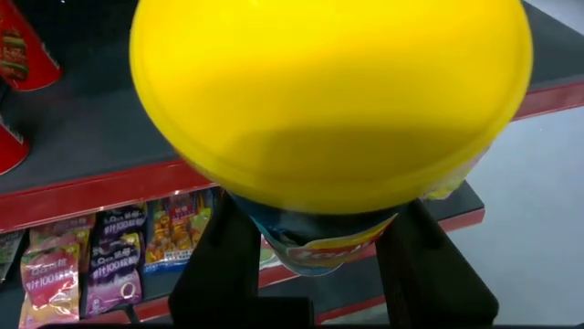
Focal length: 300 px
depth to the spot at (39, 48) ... 38.9 cm
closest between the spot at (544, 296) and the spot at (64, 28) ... the spot at (64, 28)
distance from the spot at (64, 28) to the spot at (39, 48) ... 11.0 cm
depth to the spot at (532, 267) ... 123.5 cm
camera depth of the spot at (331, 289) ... 103.1 cm
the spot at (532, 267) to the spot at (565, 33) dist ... 112.3 cm
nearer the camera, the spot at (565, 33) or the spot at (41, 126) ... the spot at (41, 126)
